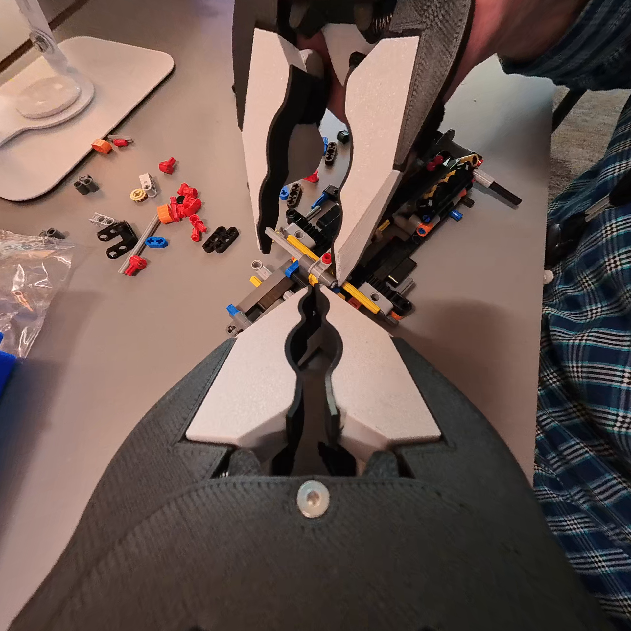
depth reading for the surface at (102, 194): 22.7 centimetres.
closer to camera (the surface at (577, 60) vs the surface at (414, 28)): The surface at (414, 28).
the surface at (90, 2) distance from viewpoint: 36.1 centimetres.
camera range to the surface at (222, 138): 24.4 centimetres.
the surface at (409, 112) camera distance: 10.0 centimetres.
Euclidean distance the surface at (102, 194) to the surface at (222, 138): 11.5 centimetres.
